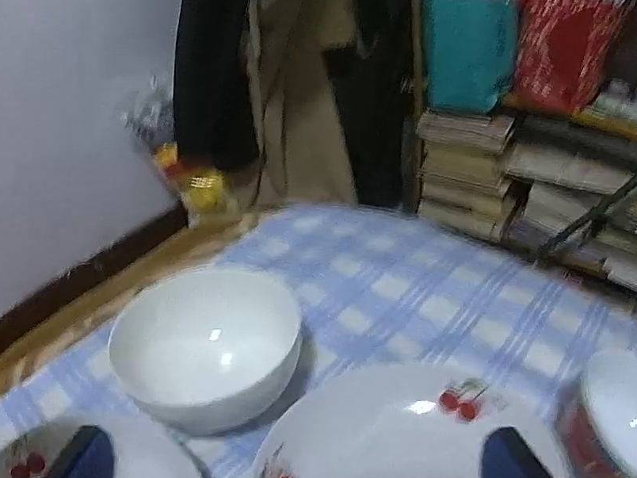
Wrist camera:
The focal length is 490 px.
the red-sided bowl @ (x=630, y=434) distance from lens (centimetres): 29.0
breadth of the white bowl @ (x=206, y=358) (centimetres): 13.1
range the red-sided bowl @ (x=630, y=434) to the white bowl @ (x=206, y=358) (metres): 0.333
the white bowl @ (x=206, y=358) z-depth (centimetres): 37.6
